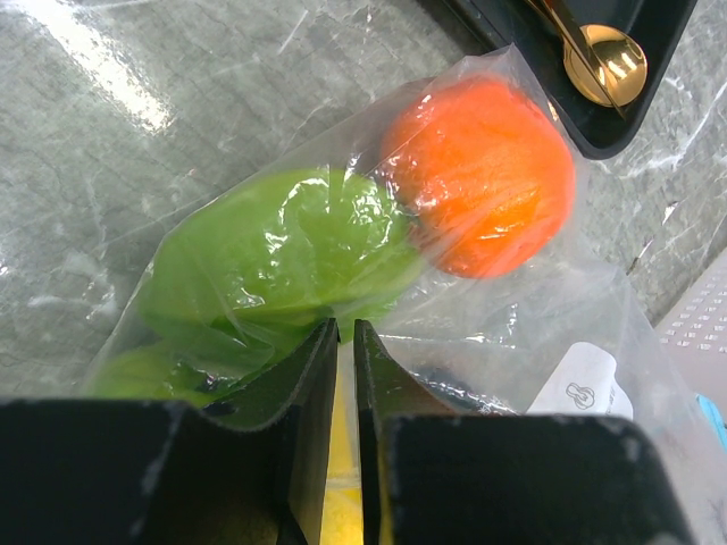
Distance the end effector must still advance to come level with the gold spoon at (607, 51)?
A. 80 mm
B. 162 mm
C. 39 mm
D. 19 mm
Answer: B
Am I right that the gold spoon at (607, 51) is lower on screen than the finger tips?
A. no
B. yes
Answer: A
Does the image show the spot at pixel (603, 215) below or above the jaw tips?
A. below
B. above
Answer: B
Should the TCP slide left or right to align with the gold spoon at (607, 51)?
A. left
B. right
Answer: B
